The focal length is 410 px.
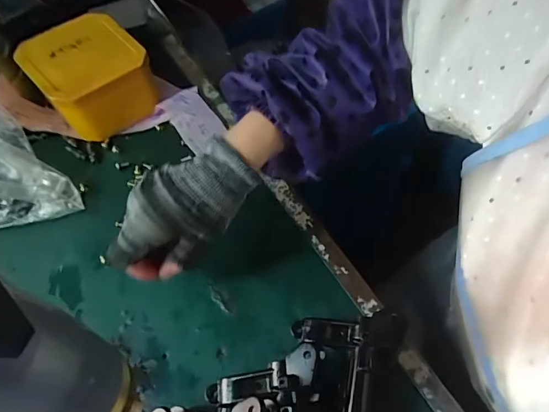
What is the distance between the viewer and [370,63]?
30.8cm

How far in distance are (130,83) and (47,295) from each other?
21.4 cm

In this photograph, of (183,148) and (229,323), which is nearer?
(229,323)

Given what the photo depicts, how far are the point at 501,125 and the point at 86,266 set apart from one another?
0.364 m

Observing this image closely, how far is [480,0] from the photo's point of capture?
246 mm

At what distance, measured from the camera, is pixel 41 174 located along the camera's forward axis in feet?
1.459

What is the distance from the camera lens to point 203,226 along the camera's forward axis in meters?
0.306

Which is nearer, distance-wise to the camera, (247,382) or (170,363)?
(247,382)

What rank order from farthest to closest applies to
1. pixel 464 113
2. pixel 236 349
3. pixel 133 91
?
pixel 133 91 → pixel 236 349 → pixel 464 113

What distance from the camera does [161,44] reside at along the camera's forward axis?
0.556m

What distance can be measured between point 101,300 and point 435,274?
362mm

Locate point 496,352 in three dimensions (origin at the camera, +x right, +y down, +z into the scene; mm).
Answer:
(143, 95, 243)

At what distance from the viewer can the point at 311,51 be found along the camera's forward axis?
318 millimetres

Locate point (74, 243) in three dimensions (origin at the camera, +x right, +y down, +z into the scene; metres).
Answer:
(-0.180, 0.036, 0.414)

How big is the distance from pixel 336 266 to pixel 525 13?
24.2 cm

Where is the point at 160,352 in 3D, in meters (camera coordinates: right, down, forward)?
(-0.092, 0.122, 0.355)

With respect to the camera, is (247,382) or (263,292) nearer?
(247,382)

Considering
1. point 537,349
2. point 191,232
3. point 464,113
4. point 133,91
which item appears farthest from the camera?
point 133,91

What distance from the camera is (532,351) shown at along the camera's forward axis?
0.220 meters

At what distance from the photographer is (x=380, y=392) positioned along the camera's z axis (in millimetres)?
313

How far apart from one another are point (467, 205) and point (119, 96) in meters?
0.355

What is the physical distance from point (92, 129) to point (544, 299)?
17.23 inches

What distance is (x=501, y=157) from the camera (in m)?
0.231
